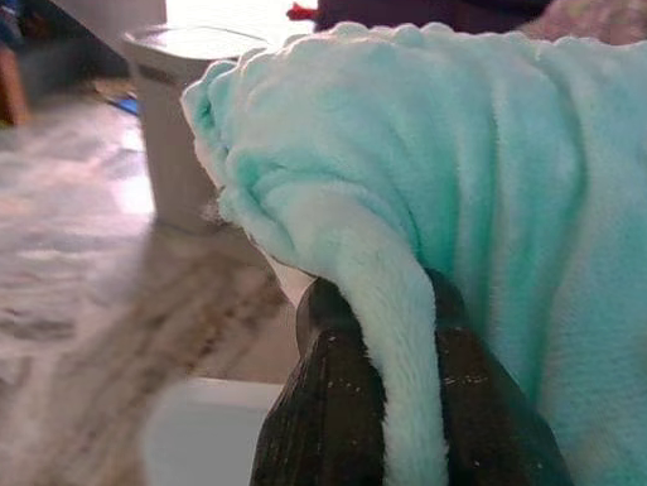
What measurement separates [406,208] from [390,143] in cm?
1.4

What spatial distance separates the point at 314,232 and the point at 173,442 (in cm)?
28.6

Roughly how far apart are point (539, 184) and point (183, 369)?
4.009 ft

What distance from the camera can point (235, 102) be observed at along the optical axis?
132 millimetres

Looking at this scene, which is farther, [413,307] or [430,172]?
[430,172]

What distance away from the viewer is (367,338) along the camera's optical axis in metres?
0.065

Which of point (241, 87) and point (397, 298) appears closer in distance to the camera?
point (397, 298)

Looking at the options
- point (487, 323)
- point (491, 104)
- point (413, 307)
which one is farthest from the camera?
point (491, 104)

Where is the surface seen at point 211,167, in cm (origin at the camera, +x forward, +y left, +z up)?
(13.6, 2.9, 1.9)

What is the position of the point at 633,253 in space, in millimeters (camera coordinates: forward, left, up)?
(89, -56, -2)

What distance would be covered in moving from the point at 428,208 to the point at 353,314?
1.50 inches

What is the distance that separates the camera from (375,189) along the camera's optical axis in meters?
0.096

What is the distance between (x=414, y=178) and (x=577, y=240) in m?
0.032

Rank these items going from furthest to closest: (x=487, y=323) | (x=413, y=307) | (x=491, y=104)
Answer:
(x=491, y=104)
(x=487, y=323)
(x=413, y=307)

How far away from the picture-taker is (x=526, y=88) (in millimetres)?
113

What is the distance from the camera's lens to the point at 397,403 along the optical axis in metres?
0.059

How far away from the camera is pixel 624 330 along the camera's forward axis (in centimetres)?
8.1

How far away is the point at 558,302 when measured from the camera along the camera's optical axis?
87mm

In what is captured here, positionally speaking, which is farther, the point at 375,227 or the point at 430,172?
the point at 430,172

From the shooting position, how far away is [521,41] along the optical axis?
0.130m

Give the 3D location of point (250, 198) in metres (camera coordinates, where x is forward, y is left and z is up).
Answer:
(0.106, 0.015, 0.009)

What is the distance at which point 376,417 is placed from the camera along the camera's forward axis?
59 millimetres

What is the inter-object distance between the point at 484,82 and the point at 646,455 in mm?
80
